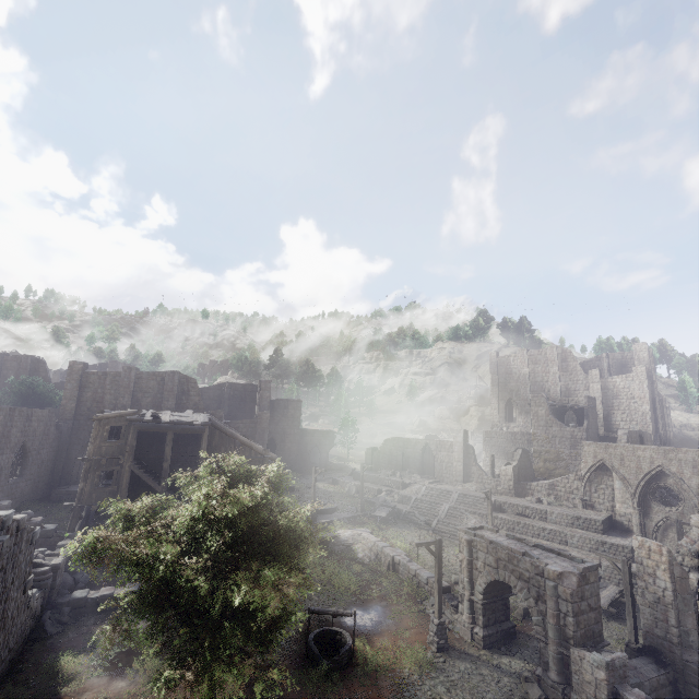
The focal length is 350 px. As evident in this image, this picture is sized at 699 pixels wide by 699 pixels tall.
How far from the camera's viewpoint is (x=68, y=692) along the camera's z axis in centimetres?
1235

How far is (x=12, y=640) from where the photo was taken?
42.6 feet

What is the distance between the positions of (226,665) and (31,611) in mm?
12736

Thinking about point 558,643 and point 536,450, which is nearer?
point 558,643

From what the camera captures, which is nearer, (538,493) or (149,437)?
(149,437)

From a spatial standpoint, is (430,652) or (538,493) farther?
(538,493)

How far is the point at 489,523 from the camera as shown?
1124 inches

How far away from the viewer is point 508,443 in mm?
52438

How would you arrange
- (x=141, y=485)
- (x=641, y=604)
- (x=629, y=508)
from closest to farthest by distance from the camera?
(x=641, y=604) < (x=141, y=485) < (x=629, y=508)

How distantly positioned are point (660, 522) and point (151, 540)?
117 ft

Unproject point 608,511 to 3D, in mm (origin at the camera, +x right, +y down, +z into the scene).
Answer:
(22382, 13994, 30156)

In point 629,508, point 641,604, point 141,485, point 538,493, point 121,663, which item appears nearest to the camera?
point 121,663

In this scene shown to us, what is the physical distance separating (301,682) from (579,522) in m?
25.5

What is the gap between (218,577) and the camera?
30.7 feet

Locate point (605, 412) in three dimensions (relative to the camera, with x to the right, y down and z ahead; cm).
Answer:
(3492, 856, 4766)

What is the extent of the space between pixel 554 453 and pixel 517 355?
19061mm

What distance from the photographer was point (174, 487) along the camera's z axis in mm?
25672

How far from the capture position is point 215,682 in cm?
798

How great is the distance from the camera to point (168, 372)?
3803 cm

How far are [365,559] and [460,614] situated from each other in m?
8.43

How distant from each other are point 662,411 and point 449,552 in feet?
159

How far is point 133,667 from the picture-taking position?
13680 mm

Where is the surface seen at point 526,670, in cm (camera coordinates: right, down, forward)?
(763, 1379, 1503)
